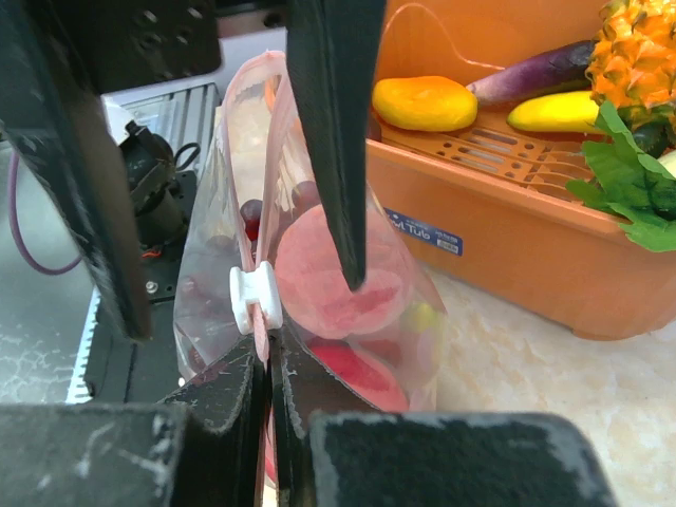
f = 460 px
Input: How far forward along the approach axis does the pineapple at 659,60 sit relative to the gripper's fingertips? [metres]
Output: 0.218 metres
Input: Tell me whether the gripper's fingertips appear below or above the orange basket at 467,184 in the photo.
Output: below
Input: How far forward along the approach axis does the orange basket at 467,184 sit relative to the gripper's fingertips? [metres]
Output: 0.145 metres
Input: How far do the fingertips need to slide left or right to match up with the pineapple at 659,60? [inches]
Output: right by 10.3 inches
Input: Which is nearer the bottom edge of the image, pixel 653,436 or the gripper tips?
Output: pixel 653,436
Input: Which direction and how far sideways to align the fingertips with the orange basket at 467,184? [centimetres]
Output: right by 12.4 centimetres
